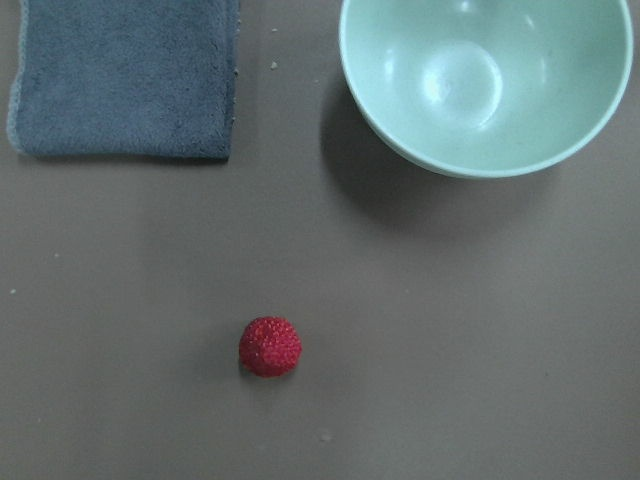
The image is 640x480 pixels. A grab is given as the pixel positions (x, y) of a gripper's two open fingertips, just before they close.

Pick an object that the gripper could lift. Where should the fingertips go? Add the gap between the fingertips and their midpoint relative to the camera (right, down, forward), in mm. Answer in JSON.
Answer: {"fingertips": [[237, 309], [307, 380]], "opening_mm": 53, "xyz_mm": [-26, 57, 247]}

